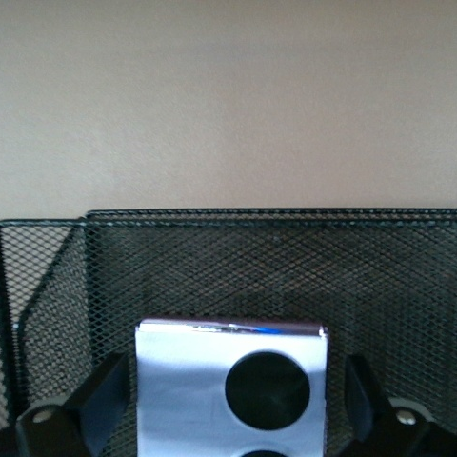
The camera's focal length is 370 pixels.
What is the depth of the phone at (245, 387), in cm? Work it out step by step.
True size ≈ 7.2 cm
Edges: (137, 387), (326, 387)
Apparent size = 326 - 137 = 189 px
Depth = focal length · true size / apparent size = 370 · 7.2 / 189 = 14.1 cm
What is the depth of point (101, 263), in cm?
22.6
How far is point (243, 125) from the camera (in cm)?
21.7
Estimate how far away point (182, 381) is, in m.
0.141
